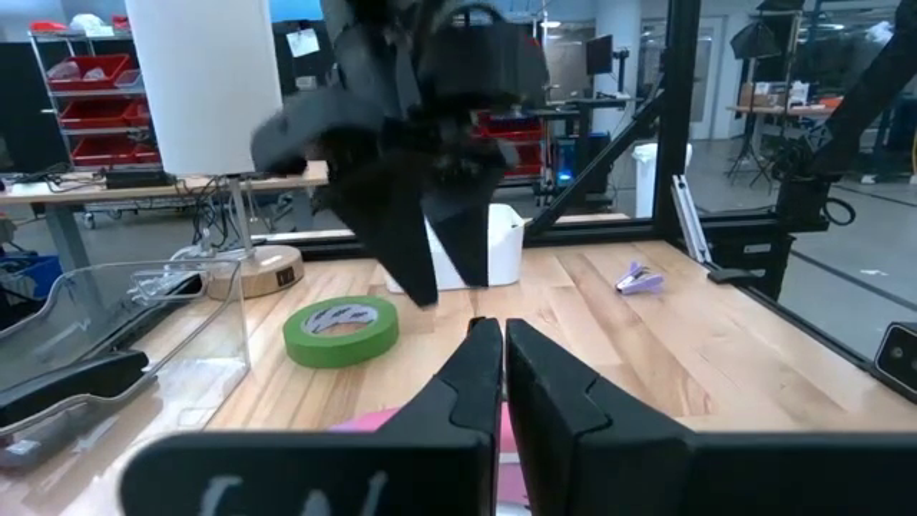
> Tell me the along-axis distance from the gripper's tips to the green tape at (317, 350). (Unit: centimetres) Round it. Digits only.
30
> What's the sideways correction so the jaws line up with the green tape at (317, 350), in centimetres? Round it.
15 left
